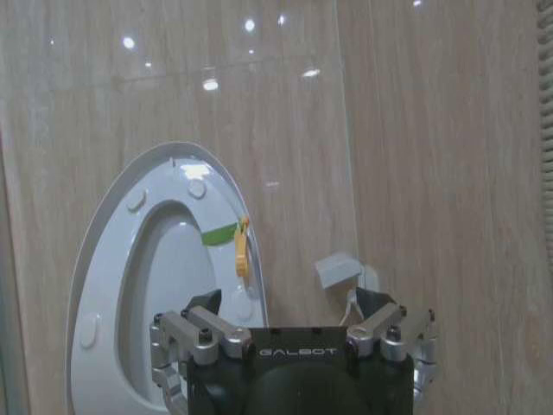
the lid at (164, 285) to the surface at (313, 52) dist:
0.697 m
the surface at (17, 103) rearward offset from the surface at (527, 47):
0.534 m
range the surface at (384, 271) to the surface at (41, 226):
1.033 m
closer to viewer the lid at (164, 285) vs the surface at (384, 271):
The lid at (164, 285)
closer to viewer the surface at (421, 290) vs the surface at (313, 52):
The surface at (421, 290)
